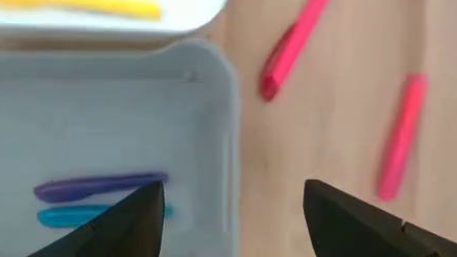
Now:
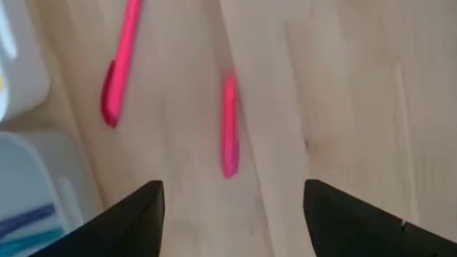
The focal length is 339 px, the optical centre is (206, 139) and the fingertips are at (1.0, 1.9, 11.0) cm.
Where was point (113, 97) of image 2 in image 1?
[281, 65]
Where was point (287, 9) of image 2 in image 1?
out of view
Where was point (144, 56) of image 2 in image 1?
[325, 31]
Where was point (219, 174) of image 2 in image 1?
[368, 188]
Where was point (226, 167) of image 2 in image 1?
[384, 183]
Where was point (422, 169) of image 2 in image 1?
out of view
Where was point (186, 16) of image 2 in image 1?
[383, 1]
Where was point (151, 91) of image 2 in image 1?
[320, 72]
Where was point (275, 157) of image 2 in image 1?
[442, 189]
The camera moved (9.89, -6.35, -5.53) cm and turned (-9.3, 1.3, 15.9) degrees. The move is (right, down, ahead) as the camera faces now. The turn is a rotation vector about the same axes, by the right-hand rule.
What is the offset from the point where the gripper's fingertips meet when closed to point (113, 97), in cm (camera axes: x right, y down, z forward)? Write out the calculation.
In image 1: (281, 65)
Lens distortion: small
Corrected for the turn = (281, 65) rotated by (9.3, -1.3, -15.9) degrees = (245, -12)
Parallax in x = 245 − 113 = 132 px
Pixels from centre = 245 − 206 = 39 px
Depth = (focal length × move right − pixels from centre × move ahead) ÷ parallax = (339 × 9.89 − 39 × (-5.53)) ÷ 132 = (3352.71 − (-215.67)) ÷ 132 = 3568.38 ÷ 132 = 27.0 cm
Right of the camera = (x − centre x) × depth ÷ focal length = (113 − 206) × 27.0 ÷ 339 = -7.4 cm
Down from the camera = (y − centre y) × depth ÷ focal length = (97 − 139) × 27.0 ÷ 339 = -3.3 cm
Offset = (right, down, depth) − fingertips = (-7.4, -3.3, 27.0) − (1.0, 1.9, 11.0) = (-8.4, -5.2, 16.0) cm
Between the fingers? no
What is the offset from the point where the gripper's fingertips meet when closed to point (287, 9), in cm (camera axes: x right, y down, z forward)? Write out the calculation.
In image 1: out of view, so can't triangulate
Depth by eye ≈ 27.2 cm
Right of the camera = (x − centre x) × depth ÷ focal length = (287 − 206) × 27.2 ÷ 339 = 6.5 cm
Down from the camera = (y − centre y) × depth ÷ focal length = (9 − 139) × 27.2 ÷ 339 = -10.4 cm
Offset = (right, down, depth) − fingertips = (6.5, -10.4, 27.2) − (1.0, 1.9, 11.0) = (5.5, -12.3, 16.2) cm
Between the fingers? no
